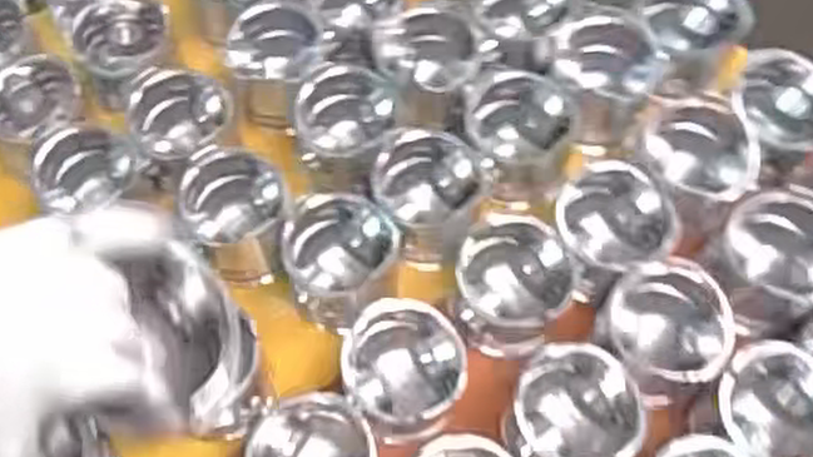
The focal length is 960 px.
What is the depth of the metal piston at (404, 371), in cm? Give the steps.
Endpoints: (403, 299), (403, 443)
Physical size ≈ 10.9 cm
Size in the image = 443 - 299 = 144 px
Depth = focal length * physical size / size in the image = 960 * 10.9 / 144 = 72.7 cm
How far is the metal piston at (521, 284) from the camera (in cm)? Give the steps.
Endpoints: (512, 214), (512, 355)
Physical size ≈ 11.1 cm
Size in the image = 355 - 214 = 141 px
Depth = focal length * physical size / size in the image = 960 * 11.1 / 141 = 75.6 cm
